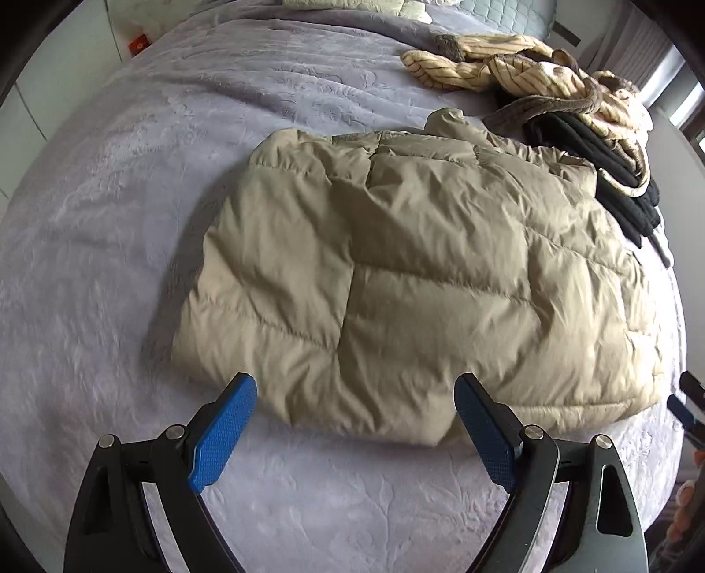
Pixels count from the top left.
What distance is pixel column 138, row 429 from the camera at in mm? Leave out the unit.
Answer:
160
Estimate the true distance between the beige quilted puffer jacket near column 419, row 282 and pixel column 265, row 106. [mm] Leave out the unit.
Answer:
342
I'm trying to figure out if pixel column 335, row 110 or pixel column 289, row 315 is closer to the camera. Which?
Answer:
pixel column 289, row 315
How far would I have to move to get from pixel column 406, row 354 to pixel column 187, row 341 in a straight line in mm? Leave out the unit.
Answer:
143
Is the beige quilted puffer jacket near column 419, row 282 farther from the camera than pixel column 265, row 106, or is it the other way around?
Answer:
pixel column 265, row 106
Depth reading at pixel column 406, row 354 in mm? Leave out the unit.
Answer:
150
